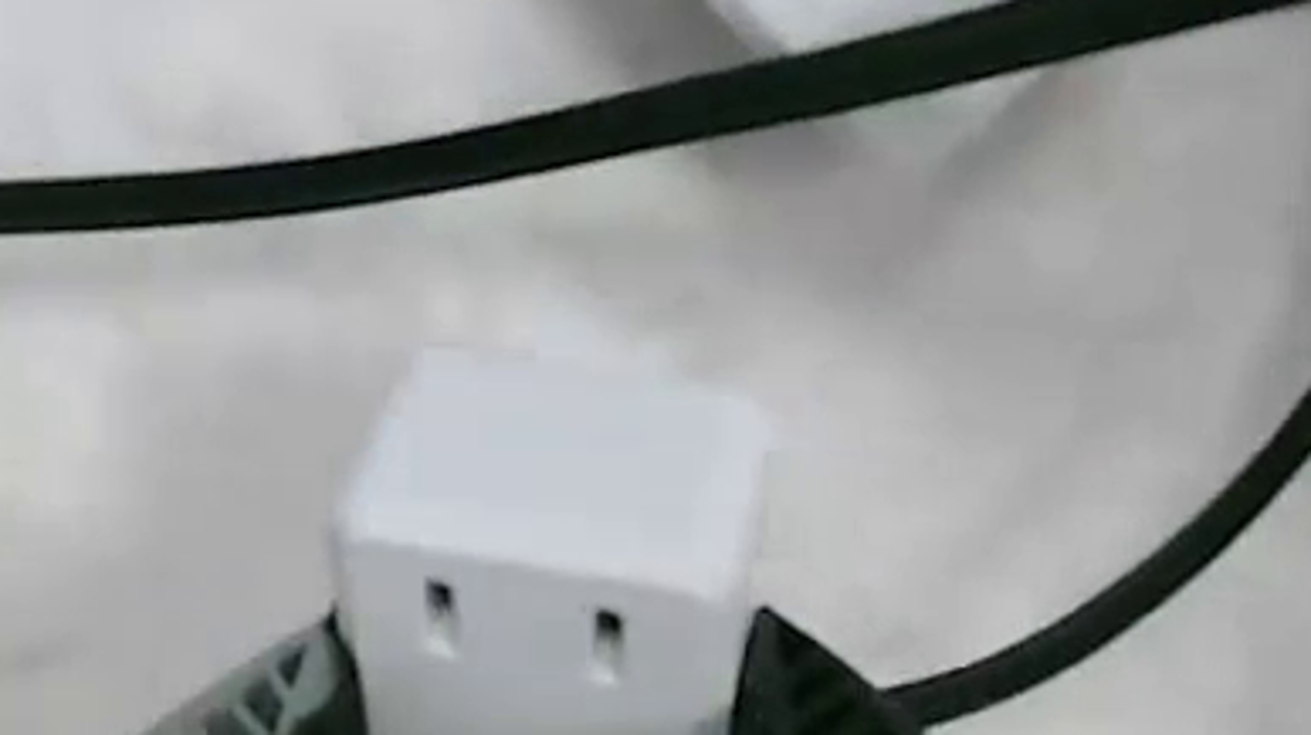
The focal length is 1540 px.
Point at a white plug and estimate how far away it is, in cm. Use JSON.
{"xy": [550, 523], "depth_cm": 11.1}
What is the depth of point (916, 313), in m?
0.13
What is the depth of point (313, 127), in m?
0.13
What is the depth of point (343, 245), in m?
0.13
